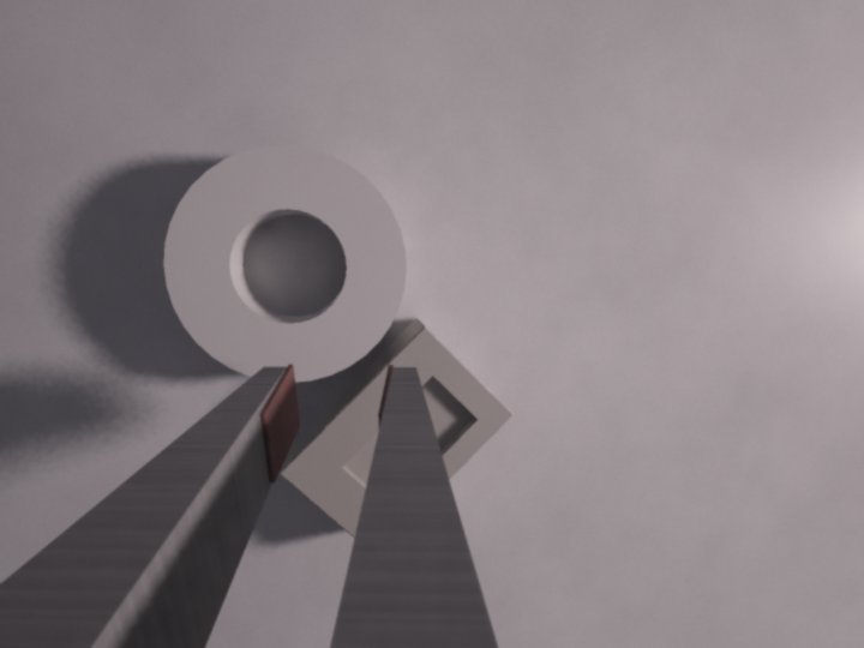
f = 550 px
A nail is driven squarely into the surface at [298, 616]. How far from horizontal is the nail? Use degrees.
90

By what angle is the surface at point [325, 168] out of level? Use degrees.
0

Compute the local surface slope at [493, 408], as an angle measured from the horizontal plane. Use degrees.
0

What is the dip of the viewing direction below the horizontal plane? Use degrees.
79

